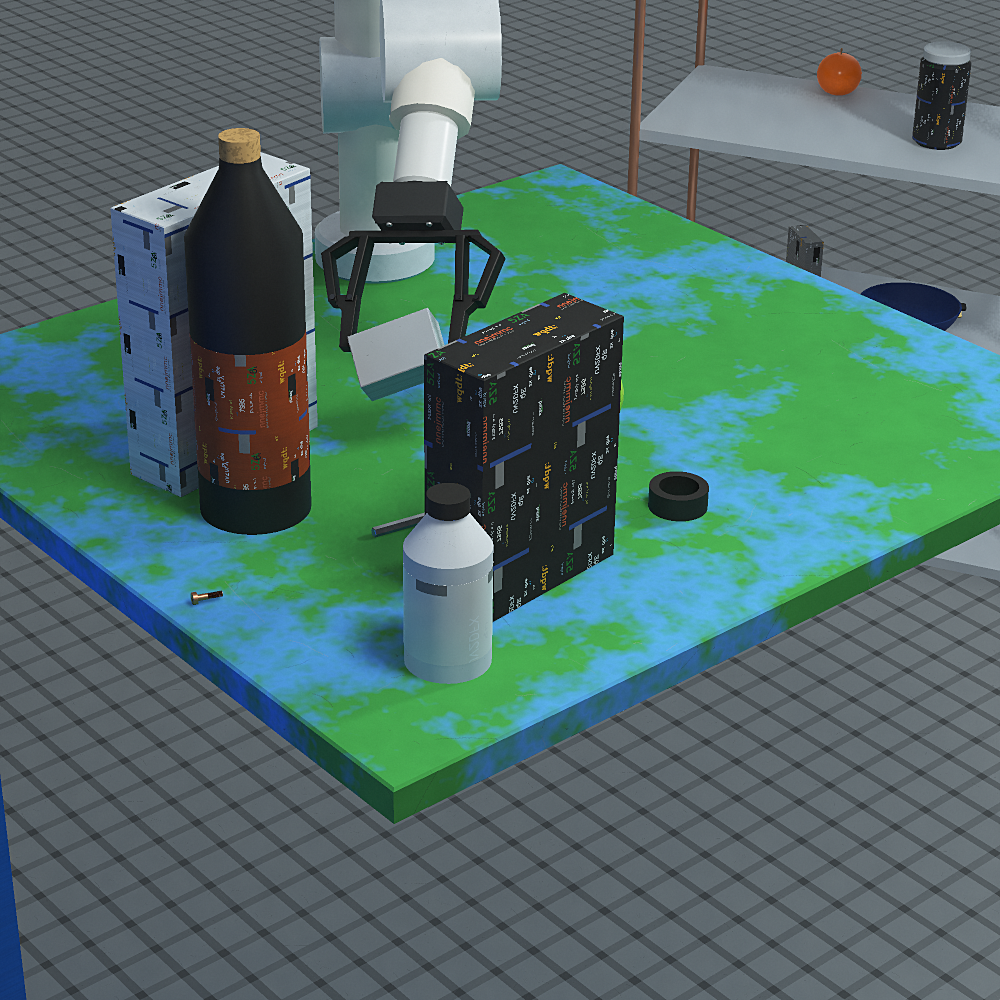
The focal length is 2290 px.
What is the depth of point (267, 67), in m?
5.555
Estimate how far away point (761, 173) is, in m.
4.994
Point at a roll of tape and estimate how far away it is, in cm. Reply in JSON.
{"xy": [678, 496], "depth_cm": 180.4}
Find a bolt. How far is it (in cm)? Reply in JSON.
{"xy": [204, 596], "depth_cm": 169.0}
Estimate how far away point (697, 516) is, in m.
1.811
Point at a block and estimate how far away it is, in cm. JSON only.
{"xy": [394, 353], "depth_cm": 182.5}
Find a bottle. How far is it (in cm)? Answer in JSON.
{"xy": [248, 347], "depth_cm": 170.1}
